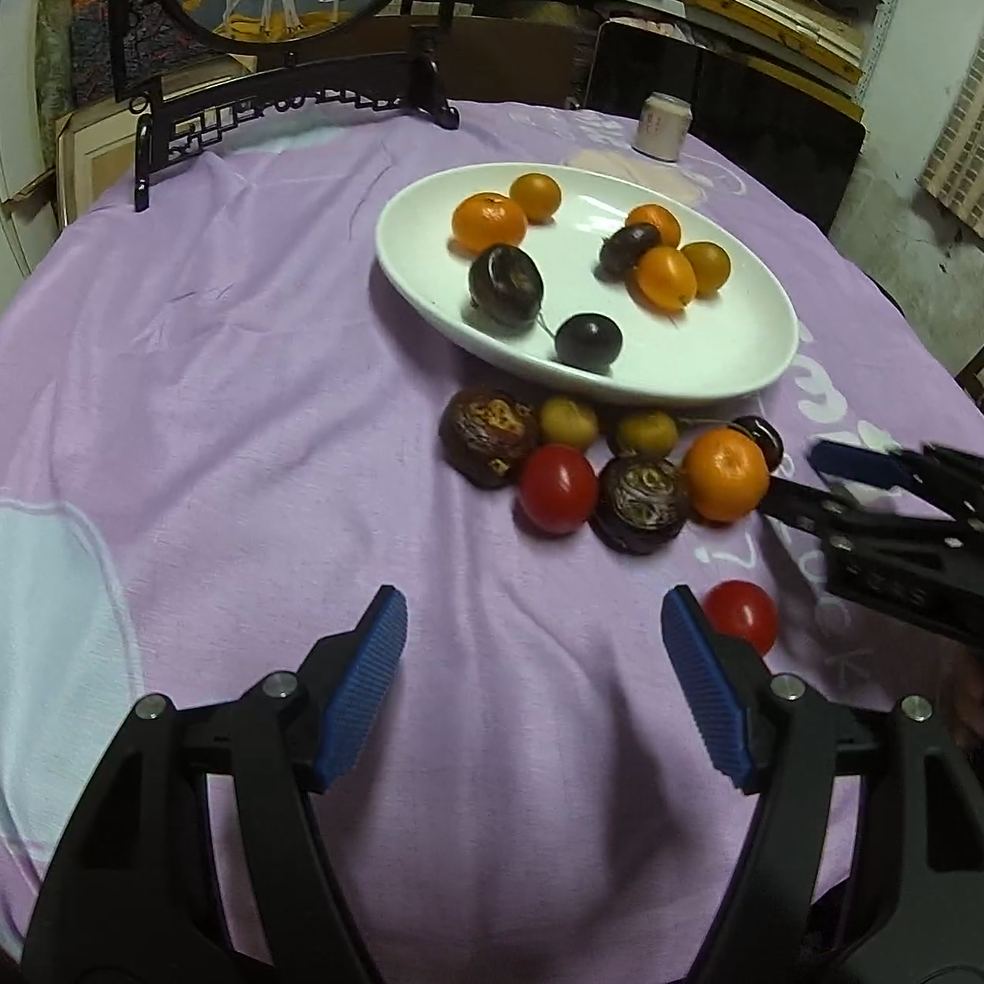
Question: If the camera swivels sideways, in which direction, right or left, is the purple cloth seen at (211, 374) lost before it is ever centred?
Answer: Right.

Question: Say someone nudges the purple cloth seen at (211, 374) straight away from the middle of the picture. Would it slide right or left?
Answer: Left.

